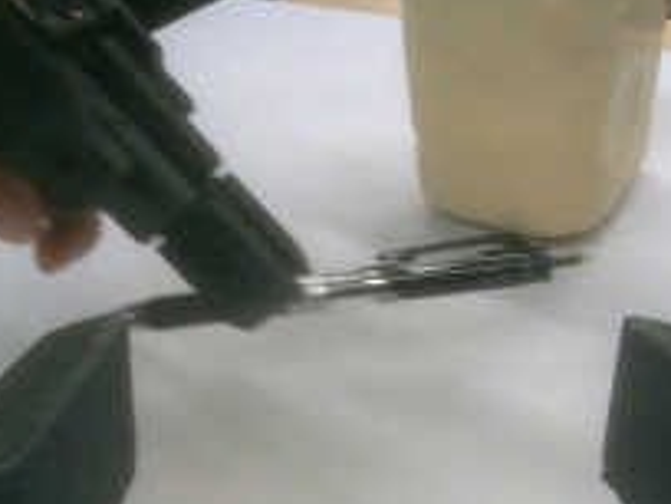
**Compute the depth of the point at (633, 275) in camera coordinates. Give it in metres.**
0.283 metres.

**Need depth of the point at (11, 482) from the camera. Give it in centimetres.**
6.1 centimetres.

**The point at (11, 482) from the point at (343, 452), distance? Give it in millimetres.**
181 millimetres.

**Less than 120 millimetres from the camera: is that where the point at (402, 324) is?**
No.

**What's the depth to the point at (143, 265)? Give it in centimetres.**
34.0 centimetres.

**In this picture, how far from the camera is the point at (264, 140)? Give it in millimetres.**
424 millimetres.

